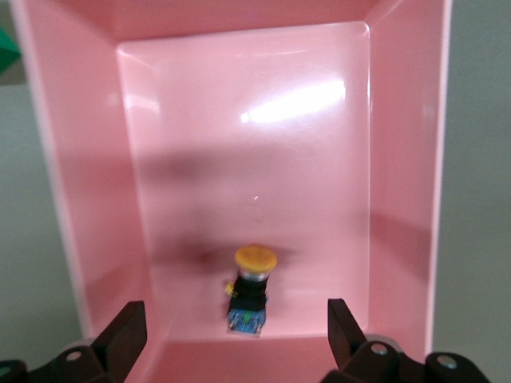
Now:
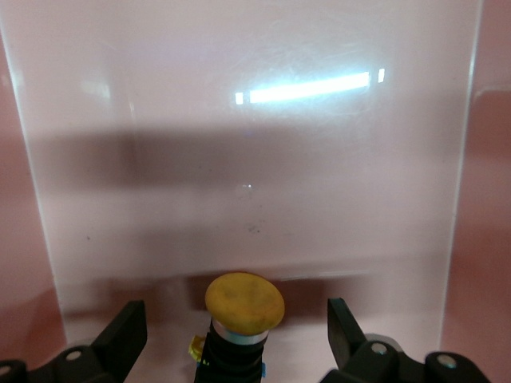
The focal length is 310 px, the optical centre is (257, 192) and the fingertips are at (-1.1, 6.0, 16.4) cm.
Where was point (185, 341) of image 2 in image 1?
[223, 286]
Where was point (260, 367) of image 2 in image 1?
[264, 296]
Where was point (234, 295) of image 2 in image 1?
[250, 254]
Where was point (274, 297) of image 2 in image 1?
[271, 255]
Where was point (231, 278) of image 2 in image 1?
[248, 246]
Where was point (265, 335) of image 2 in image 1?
[267, 276]
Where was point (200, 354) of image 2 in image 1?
[232, 292]
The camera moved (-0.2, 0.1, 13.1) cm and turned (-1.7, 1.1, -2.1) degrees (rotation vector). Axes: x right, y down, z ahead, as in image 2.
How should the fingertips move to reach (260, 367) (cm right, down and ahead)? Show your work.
In image 1: (264, 296)
Lens distortion: small
Without the rotation = (264, 296) rotated by (1.7, -1.1, 2.1) degrees = (254, 286)
Parallax in y = 286 - 367 = -81 px
Pixels from centre = 286 - 192 = 94 px
Depth = (focal length × move down - pixels from centre × move ahead) / parallax = (310 × 0.1 - 94 × 13.1) / (-81) = (31 - 1231.4) / (-81) = -1200.4 / (-81) = 14.8 cm
Right of the camera = (x - centre x) × depth / focal length = (260 - 257) × 14.8 / 310 = 0.1 cm
Down from the camera = (y - centre y) × depth / focal length = (367 - 192) × 14.8 / 310 = 8.4 cm
From the fingertips = (right, down, depth) - fingertips = (0.1, 8.4, 14.8) - (-1.1, 6.0, 16.4) = (1.2, 2.4, -1.6) cm
If I closed now, would that point be between the fingertips? no
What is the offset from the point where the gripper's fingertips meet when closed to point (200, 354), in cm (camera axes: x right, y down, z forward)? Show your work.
In image 1: (232, 292)
Lens distortion: small
Without the rotation = (232, 292) rotated by (1.7, -1.1, 2.1) degrees = (223, 281)
Parallax in y = 281 - 354 = -73 px
Pixels from centre = 281 - 192 = 89 px
Depth = (focal length × move down - pixels from centre × move ahead) / parallax = (310 × 0.1 - 89 × 13.1) / (-73) = (31 - 1165.9) / (-73) = -1134.9 / (-73) = 15.5 cm
Right of the camera = (x - centre x) × depth / focal length = (200 - 257) × 15.5 / 310 = -2.9 cm
Down from the camera = (y - centre y) × depth / focal length = (354 - 192) × 15.5 / 310 = 8.1 cm
From the fingertips = (right, down, depth) - fingertips = (-2.9, 8.1, 15.5) - (-1.1, 6.0, 16.4) = (-1.8, 2.1, -0.9) cm
If I closed now, would that point be between the fingertips? no
